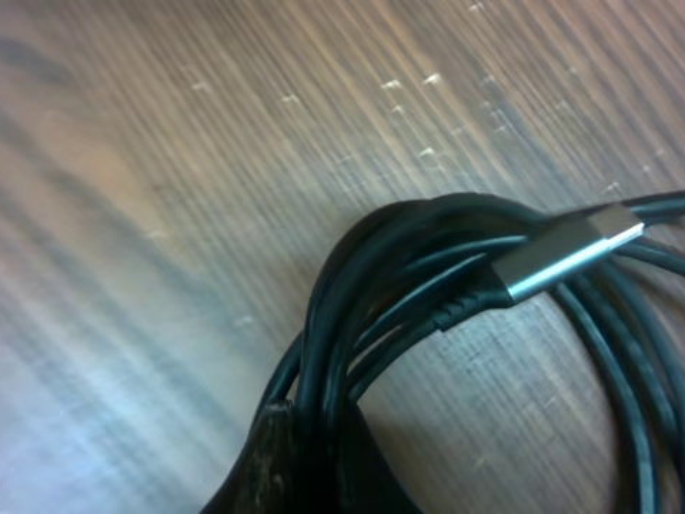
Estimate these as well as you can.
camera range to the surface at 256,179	12.2 cm.
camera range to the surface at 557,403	11.6 cm.
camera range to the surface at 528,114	12.2 cm.
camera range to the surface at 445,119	12.2 cm.
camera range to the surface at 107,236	12.2 cm.
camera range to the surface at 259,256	12.0 cm.
